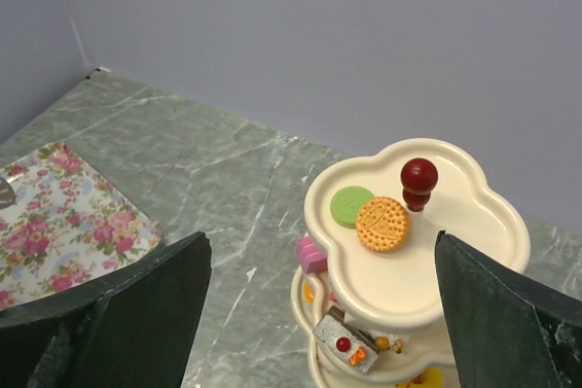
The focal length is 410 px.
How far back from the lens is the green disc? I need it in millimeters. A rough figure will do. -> 386 mm
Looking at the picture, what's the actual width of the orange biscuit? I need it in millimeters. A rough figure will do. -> 47 mm
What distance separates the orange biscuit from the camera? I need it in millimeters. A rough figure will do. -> 352 mm
